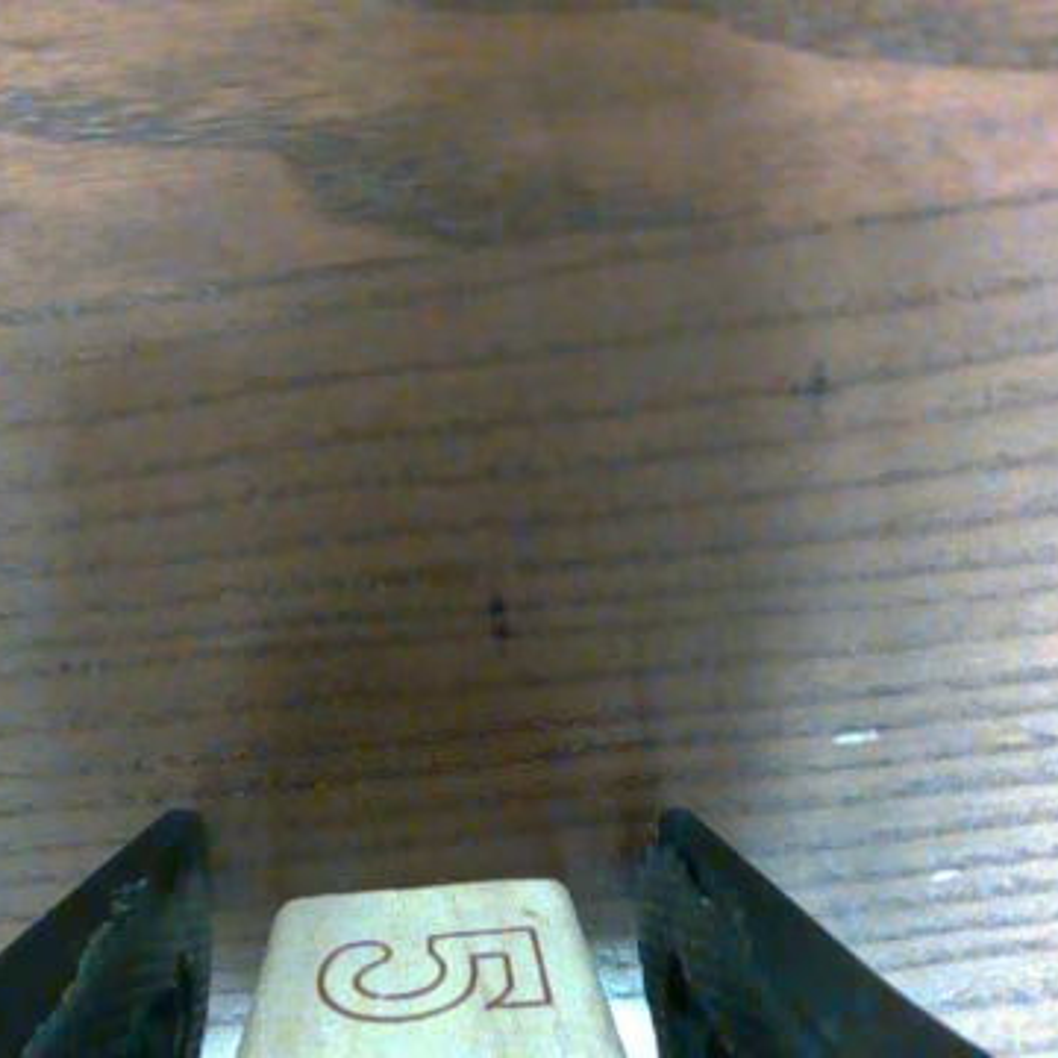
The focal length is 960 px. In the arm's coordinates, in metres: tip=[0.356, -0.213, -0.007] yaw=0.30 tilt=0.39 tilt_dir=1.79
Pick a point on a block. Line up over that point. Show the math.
Block: at (445, 971)
Where the gripper would land: (406, 867)
Gap right in the picture ≈ 0.004 m
Gap up in the picture ≈ -0.002 m
Picture right, in the arm's axes = (cos(yaw), sin(yaw)) = (cos(0.30), sin(0.30)) = (0.955, 0.296)
Picture up, in the arm's axes = (-sin(yaw), cos(yaw)) = (-0.296, 0.955)
Move = gap right × picture right + gap up × picture up = 0.004 × (0.955, 0.296) + (-0.002) × (-0.296, 0.955) = (0.004, -0.001) m
Goal = tip + move = (0.356, -0.213) + (0.004, -0.001) = (0.360, -0.214) m
Length of the move = √(0.004² + (-0.001)²) = 0.004 m
Lined up already (within 0.02 m)? 0.004 < 0.02, so yes
